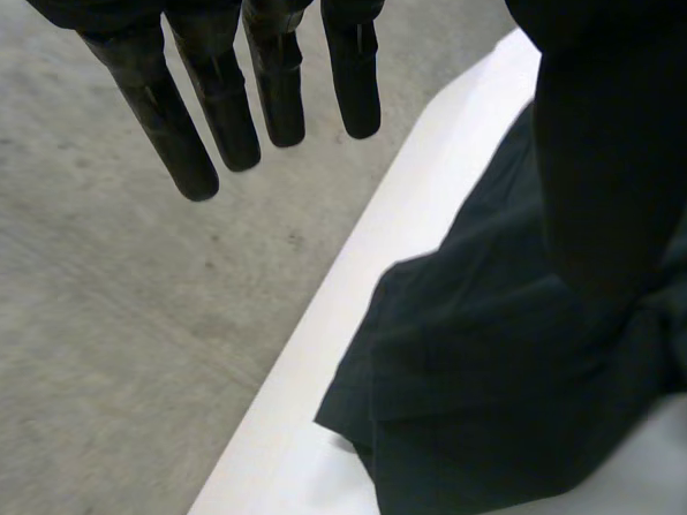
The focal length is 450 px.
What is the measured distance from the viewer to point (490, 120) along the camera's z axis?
0.568 m

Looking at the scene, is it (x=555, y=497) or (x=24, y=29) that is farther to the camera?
(x=24, y=29)

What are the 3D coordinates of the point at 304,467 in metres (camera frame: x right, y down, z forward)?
(-0.035, 0.189, 0.405)

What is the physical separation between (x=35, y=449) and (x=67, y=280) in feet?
0.611

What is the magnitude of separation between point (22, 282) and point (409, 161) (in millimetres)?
557

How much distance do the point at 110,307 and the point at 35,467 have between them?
0.600ft

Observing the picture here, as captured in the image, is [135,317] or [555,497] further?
[135,317]

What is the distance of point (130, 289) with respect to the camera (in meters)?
0.568

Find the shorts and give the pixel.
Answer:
(491,416)

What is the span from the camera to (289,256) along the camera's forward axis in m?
0.689

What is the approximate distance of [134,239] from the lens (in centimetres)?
58.2

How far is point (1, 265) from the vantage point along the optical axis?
20.00 inches

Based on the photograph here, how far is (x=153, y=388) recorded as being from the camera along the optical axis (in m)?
0.559

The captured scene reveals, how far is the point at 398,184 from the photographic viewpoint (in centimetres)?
71.0

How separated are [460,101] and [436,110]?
9.0cm

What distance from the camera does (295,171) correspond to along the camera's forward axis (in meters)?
0.723

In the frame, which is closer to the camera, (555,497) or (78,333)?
(555,497)

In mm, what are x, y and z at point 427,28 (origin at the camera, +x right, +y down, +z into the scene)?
(179, -493, 963)
